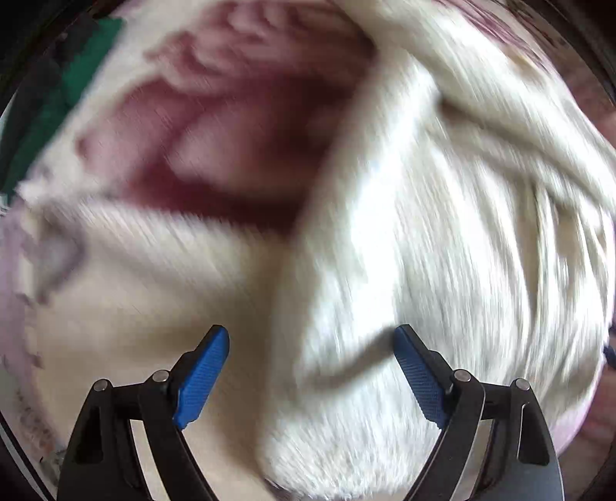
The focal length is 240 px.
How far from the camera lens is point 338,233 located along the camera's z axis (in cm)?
9.8

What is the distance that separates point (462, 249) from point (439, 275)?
0.79 inches

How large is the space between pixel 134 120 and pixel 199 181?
3.85 inches

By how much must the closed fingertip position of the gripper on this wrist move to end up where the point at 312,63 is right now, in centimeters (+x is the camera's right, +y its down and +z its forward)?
(0.3, -18.9, 0.6)

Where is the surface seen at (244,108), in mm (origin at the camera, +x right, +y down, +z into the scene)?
(-44, -103, 132)

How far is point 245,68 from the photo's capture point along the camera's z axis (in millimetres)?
133

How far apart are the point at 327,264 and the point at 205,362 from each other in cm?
6.6

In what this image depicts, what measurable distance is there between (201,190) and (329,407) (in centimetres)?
14.0

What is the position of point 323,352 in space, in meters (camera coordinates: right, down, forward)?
(0.007, 0.041, 0.101)

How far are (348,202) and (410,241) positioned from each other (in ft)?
0.12

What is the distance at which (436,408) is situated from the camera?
0.06m

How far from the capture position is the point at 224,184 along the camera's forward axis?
0.13 meters

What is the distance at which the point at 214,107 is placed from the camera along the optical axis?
0.428 feet

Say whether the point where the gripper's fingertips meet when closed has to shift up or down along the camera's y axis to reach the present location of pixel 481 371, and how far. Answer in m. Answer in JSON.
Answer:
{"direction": "down", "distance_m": 0.035}

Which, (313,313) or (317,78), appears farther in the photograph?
(317,78)

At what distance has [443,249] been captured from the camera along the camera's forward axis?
107 millimetres

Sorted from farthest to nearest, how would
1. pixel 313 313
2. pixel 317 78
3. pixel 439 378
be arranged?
1. pixel 317 78
2. pixel 313 313
3. pixel 439 378

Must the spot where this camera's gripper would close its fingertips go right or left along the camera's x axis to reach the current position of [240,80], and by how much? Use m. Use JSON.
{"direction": "left", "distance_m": 0.051}

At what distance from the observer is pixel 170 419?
0.05 metres

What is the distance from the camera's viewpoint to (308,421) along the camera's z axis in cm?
10.2

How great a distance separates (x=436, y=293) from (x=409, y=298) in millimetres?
15

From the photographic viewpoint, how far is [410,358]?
0.295 ft

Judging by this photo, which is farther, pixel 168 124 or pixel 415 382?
pixel 168 124

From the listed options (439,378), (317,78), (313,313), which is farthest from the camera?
(317,78)

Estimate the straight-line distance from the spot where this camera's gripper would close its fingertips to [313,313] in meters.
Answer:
0.04

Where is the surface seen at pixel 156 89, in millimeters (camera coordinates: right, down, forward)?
(-129, -145, 127)

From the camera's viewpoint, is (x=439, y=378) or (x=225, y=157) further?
(x=225, y=157)
